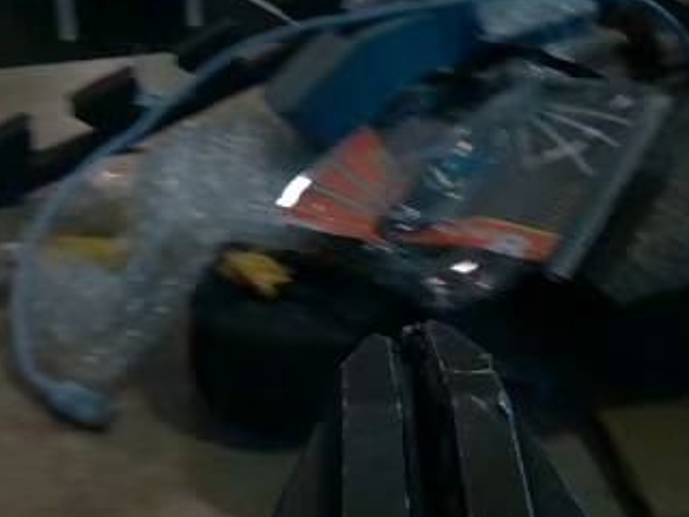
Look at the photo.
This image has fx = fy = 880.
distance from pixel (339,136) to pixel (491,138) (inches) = 2.8
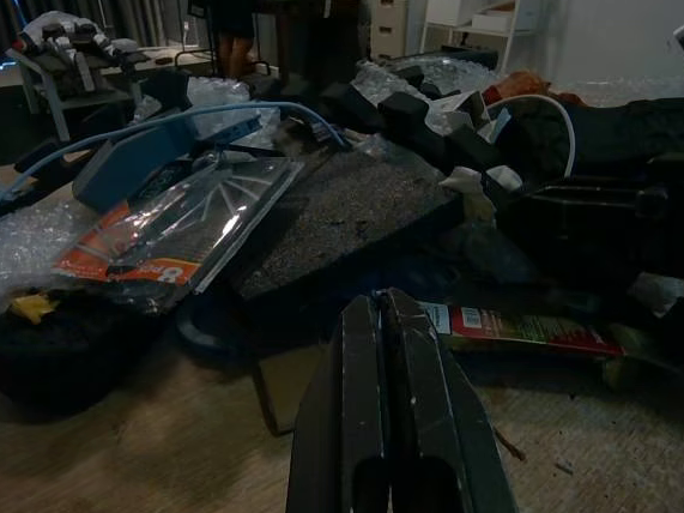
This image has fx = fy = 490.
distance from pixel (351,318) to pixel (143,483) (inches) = 6.6
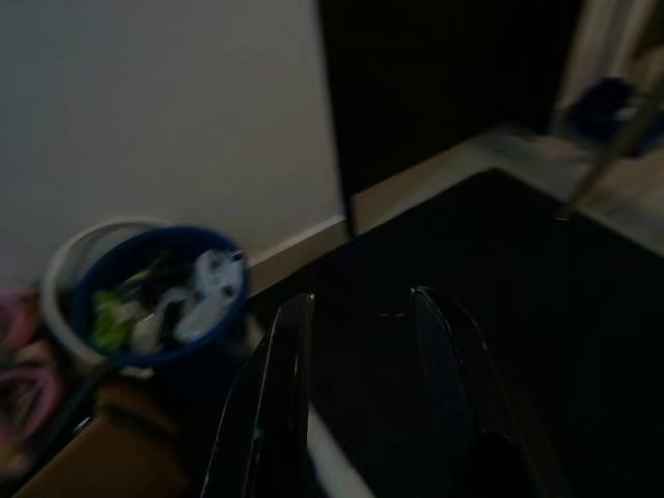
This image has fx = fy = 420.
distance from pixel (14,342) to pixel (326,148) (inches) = 27.6
